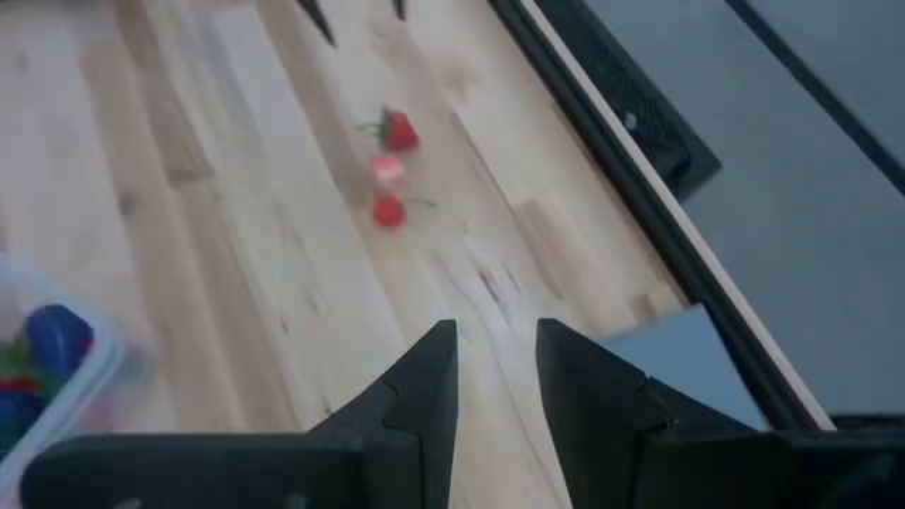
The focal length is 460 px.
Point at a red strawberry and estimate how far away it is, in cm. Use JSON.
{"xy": [400, 140], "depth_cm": 41.0}
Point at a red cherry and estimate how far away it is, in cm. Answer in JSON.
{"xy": [388, 212], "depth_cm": 38.0}
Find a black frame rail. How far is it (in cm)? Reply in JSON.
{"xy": [784, 409], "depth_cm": 34.0}
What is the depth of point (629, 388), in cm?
7.0
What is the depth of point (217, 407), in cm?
33.8
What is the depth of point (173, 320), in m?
0.36
